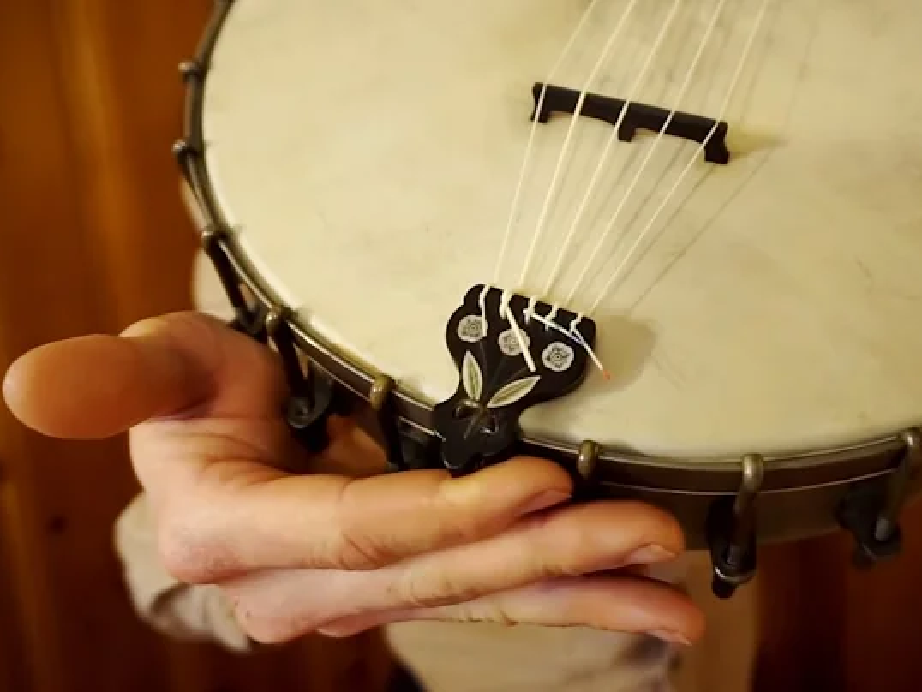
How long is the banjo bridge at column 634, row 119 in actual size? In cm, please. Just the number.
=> 6.8
